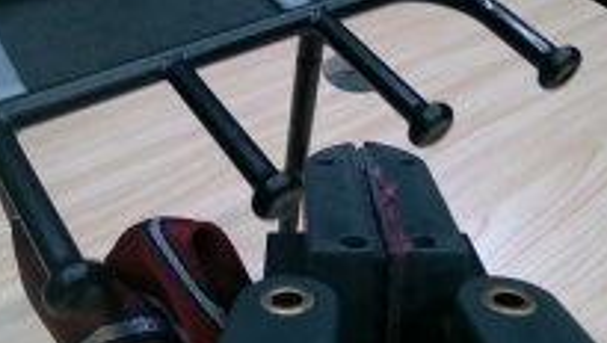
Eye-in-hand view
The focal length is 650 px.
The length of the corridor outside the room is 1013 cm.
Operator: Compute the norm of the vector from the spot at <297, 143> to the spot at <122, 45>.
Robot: Close to 140.5cm.
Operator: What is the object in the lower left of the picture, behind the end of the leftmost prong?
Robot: A dark red striped fabric item
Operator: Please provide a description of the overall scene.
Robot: A black metal rack with several knob-ended prongs stands over a light wood-grain surface. A dark red fabric item with pale stripes lies at the lower left, and the dark jaws of a gripper extend into view from the bottom edge. A dark grey area is visible in the upper left.
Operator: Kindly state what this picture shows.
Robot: The picture shows a gripper's dark jaws near a black rack with knob-ended prongs and a red striped cloth, above a light wood-grain surface.
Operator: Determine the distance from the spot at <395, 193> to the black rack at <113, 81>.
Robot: About 8.4cm apart.
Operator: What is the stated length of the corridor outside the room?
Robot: 1013 cm
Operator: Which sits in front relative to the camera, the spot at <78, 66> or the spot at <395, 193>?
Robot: That's the spot at <395, 193>.
